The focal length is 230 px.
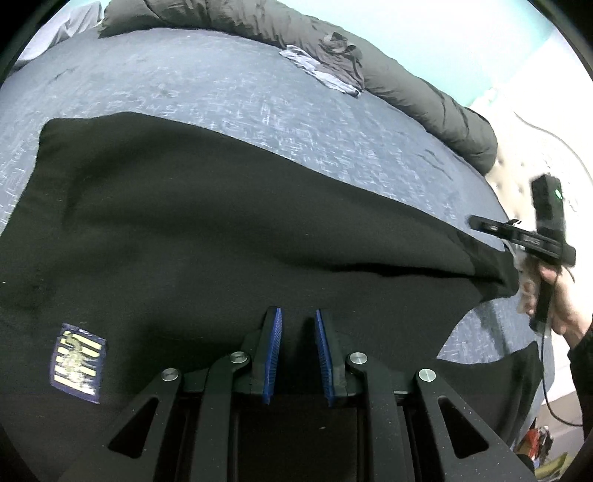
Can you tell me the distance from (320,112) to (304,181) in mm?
224

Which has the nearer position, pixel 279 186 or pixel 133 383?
pixel 133 383

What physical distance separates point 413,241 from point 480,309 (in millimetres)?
233

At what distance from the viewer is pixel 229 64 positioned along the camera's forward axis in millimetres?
289

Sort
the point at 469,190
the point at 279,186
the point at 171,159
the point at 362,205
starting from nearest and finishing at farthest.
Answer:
1. the point at 171,159
2. the point at 279,186
3. the point at 362,205
4. the point at 469,190

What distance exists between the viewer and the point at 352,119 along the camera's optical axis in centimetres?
36.1

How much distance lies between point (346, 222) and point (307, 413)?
4.87 inches

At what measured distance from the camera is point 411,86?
2.011ft

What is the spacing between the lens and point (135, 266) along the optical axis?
0.302ft

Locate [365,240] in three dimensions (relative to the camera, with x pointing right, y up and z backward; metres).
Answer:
(0.049, 0.009, -0.159)

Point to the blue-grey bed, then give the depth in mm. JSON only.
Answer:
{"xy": [222, 85], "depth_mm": 235}

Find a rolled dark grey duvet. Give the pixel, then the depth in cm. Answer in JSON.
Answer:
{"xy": [426, 96], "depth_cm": 63.8}

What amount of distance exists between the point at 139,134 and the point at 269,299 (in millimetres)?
129

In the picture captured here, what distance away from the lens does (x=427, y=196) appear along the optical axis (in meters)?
0.338

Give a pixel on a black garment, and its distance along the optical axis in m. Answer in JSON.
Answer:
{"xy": [230, 222], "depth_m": 0.121}

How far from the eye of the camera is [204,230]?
0.377ft

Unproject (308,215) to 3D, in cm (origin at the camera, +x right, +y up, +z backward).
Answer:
(0.7, 2.3, -14.3)

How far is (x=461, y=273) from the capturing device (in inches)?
8.58

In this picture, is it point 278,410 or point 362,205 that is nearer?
point 278,410

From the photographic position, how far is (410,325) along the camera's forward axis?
0.157 metres

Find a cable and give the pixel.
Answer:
(543, 372)
